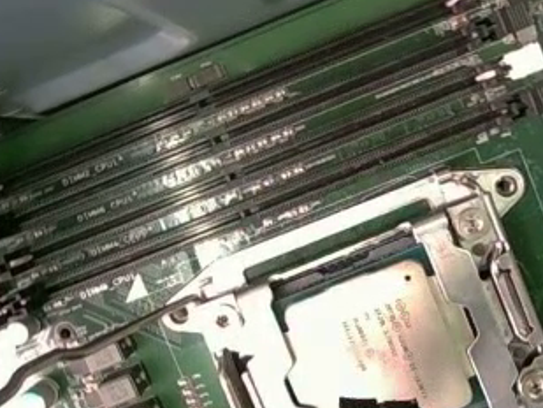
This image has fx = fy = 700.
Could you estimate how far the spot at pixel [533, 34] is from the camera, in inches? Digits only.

6.3

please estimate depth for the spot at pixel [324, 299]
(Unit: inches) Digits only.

7.1

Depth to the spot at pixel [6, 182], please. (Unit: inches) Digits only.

7.6

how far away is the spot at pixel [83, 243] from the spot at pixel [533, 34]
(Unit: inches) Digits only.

5.1

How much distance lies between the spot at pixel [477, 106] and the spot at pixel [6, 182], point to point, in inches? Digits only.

5.0

